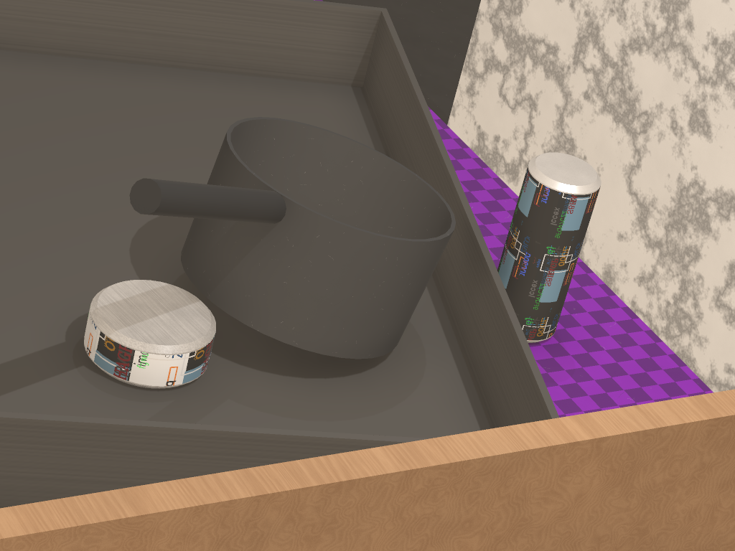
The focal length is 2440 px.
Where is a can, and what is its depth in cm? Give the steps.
Position in the image: (149, 333)
Edge pixels: (87, 321), (211, 346)
Apparent size = √((211 - 87)² + (346 - 321)²) = 126 px
Real size ≈ 8.4 cm
Distance from the camera = focal length × real size / apparent size = 2440 × 8.4 / 126 = 162.7 cm
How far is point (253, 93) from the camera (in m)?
1.99
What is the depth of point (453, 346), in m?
1.73
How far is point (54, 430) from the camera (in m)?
1.44
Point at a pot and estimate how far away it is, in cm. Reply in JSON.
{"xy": [301, 249], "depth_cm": 160.4}
